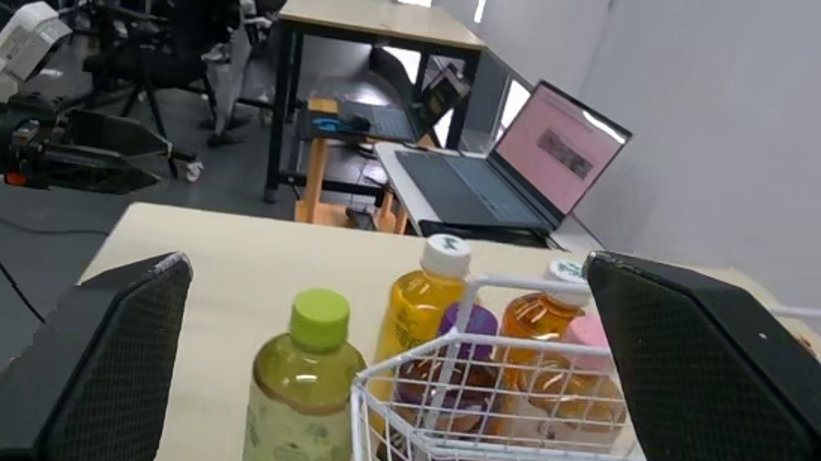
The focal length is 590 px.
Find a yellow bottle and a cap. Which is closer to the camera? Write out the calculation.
Yellow bottle: at (421, 296), depth ≈ 38.6 cm
Cap: at (320, 311), depth ≈ 30.7 cm
Compare the depths: 30.7 < 38.6
Closer: cap
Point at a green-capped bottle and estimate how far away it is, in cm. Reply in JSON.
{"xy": [296, 457], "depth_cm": 31.4}
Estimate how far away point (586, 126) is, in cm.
115.3
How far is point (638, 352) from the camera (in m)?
0.089
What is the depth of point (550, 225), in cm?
108.5
